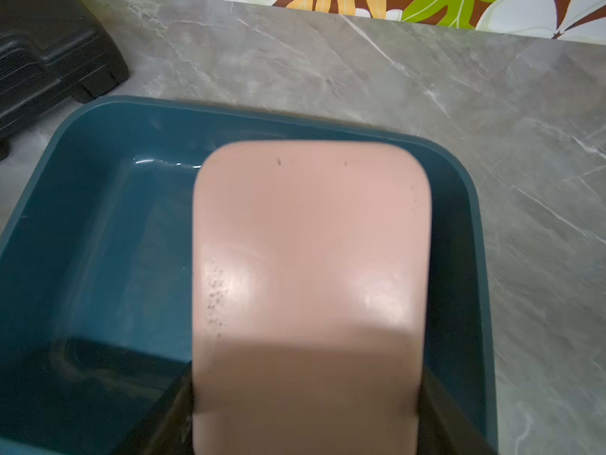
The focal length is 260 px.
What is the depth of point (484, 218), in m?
0.273
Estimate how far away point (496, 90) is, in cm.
32.6
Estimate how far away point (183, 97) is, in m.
0.317
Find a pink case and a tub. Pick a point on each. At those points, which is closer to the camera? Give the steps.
Pink case: at (310, 256), depth ≈ 7.4 cm
Tub: at (90, 236), depth ≈ 24.6 cm
Compare the depths: 7.4 < 24.6
Closer to the camera: pink case
